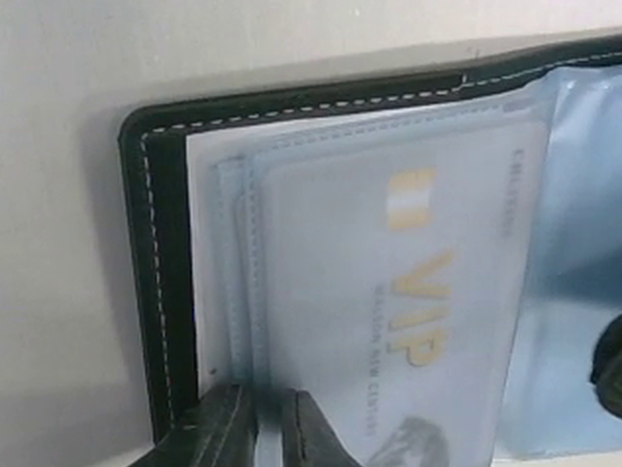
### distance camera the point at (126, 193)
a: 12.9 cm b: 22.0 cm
a

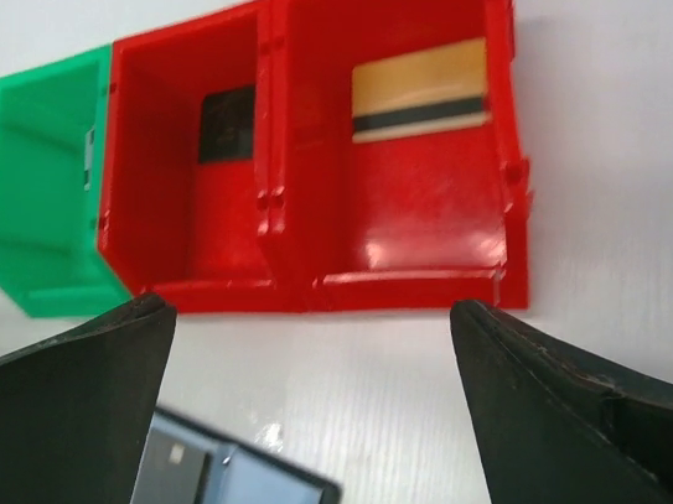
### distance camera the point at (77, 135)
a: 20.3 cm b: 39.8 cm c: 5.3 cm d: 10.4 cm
b

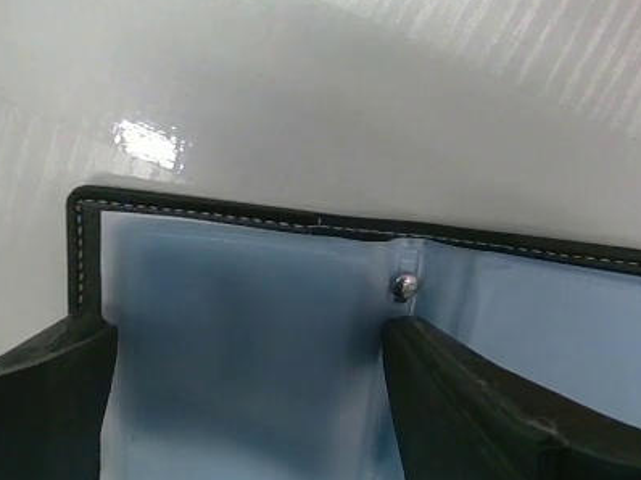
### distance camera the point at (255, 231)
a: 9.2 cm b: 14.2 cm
b

